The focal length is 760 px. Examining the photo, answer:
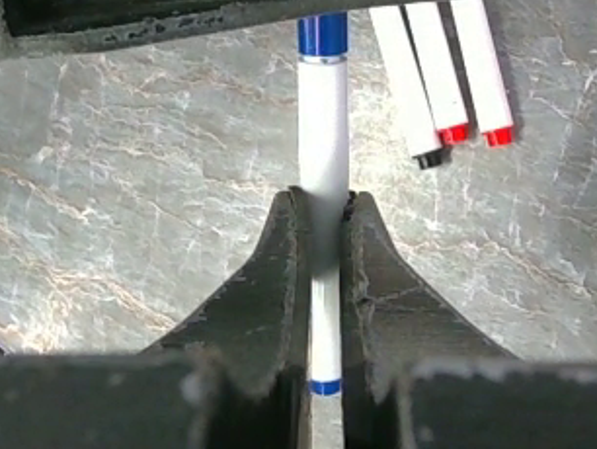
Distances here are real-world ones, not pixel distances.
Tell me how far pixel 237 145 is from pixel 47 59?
0.311ft

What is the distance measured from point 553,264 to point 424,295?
5.52 inches

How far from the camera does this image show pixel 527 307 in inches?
9.02

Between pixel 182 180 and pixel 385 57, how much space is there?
9.3 centimetres

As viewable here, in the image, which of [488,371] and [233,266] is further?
[233,266]

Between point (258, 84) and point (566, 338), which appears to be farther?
point (258, 84)

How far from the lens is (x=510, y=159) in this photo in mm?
225

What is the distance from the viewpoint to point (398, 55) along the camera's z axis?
0.748 feet

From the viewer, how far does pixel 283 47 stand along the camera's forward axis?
255 millimetres

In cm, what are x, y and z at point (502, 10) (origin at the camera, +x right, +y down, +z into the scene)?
(6.1, -6.4, 21.9)

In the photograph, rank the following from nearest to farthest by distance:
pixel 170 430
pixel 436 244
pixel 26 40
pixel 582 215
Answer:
1. pixel 170 430
2. pixel 26 40
3. pixel 582 215
4. pixel 436 244

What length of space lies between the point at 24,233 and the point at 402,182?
168 millimetres

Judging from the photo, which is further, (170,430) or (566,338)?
(566,338)

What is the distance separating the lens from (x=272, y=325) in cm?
8.7

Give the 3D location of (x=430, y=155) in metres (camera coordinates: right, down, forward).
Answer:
(0.040, -0.021, 0.230)

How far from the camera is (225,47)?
0.265 meters

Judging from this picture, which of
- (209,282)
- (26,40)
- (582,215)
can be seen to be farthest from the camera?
(209,282)

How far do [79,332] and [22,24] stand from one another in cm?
22.8

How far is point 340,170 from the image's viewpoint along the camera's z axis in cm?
13.7

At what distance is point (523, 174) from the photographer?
0.223 metres

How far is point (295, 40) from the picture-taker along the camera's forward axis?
0.252 metres

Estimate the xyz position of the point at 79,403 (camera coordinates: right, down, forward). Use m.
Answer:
(-0.010, 0.008, 0.035)
